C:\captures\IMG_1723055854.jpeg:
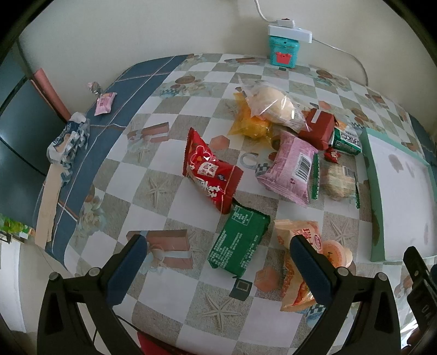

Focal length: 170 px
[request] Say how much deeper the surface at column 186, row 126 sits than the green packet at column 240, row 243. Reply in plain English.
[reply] Around 11.1 cm, I think.
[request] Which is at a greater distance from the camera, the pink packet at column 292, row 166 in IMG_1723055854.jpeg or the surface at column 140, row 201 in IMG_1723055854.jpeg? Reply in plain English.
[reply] My answer is the surface at column 140, row 201 in IMG_1723055854.jpeg.
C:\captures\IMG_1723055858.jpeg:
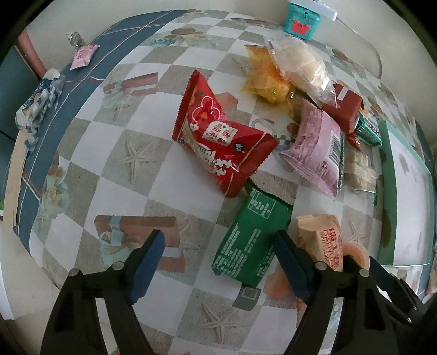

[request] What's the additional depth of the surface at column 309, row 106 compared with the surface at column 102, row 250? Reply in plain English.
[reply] 2.4 cm farther.
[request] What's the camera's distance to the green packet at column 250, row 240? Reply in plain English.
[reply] About 11.4 cm.
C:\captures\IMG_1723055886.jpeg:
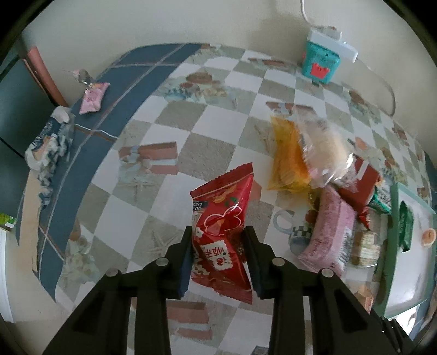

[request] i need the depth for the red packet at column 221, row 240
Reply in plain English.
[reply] It's about 9.5 cm away.
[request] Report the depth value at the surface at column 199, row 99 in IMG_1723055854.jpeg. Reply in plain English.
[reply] Estimated at 30.1 cm.
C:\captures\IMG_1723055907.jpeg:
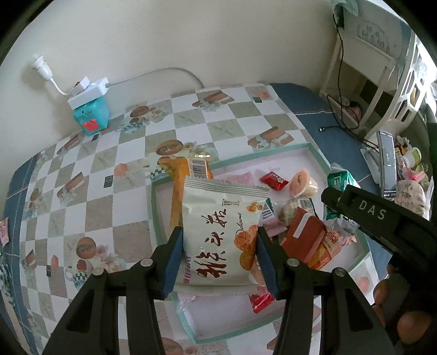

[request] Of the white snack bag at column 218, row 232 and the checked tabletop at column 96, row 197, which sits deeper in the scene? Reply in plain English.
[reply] the checked tabletop
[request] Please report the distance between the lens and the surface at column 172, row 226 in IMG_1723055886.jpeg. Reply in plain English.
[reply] Close to 17.6 cm.
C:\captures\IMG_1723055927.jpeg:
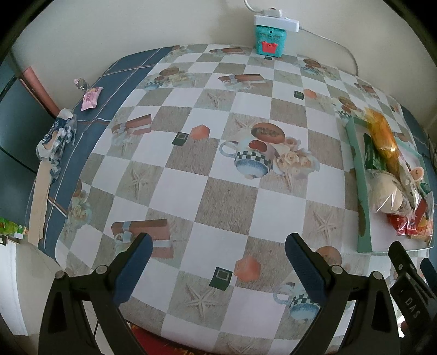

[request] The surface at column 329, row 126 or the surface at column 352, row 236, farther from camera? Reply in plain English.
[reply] The surface at column 329, row 126 is farther.
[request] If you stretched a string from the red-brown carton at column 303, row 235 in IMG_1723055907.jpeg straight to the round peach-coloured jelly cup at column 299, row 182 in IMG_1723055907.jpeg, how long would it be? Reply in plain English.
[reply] 9.3 cm or so.
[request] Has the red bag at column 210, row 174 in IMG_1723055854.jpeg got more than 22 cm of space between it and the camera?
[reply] no
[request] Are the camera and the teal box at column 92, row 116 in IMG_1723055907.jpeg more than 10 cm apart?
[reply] yes
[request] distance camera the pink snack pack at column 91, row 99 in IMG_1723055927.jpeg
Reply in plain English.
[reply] Depth: 29.7 cm.
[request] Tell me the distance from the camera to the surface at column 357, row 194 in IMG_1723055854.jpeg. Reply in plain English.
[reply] 17.2 cm from the camera.
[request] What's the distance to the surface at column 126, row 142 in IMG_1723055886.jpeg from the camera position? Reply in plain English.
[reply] It's about 21.8 cm away.
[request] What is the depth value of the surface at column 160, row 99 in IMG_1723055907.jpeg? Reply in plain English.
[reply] Approximately 38.0 cm.
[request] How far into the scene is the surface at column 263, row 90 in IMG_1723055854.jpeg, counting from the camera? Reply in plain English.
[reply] Maybe 17.9 cm.
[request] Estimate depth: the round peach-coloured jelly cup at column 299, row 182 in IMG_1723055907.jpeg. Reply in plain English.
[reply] Around 23.4 cm.
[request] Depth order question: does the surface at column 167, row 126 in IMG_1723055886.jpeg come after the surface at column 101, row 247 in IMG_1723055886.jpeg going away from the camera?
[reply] yes
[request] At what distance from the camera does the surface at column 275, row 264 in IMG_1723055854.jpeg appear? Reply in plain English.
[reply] About 16.9 cm from the camera.
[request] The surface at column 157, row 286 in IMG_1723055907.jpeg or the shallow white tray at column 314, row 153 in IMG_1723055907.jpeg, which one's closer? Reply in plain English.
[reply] The nearer one is the surface at column 157, row 286 in IMG_1723055907.jpeg.
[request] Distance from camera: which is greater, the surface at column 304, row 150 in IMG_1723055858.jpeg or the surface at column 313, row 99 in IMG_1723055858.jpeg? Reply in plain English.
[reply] The more distant is the surface at column 313, row 99 in IMG_1723055858.jpeg.
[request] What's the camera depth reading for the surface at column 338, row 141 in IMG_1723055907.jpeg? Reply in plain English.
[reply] 32.0 cm from the camera.
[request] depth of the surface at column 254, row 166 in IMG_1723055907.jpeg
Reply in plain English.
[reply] I'd say 27.5 cm.
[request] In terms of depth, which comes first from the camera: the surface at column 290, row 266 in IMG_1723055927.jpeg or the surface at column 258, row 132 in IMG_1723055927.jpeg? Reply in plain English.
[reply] The surface at column 290, row 266 in IMG_1723055927.jpeg is the nearer one.
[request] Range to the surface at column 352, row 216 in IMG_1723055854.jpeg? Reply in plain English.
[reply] About 17.5 cm.
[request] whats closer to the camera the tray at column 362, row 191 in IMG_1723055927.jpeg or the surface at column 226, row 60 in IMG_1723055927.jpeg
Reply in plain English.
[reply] The closer one is the tray at column 362, row 191 in IMG_1723055927.jpeg.
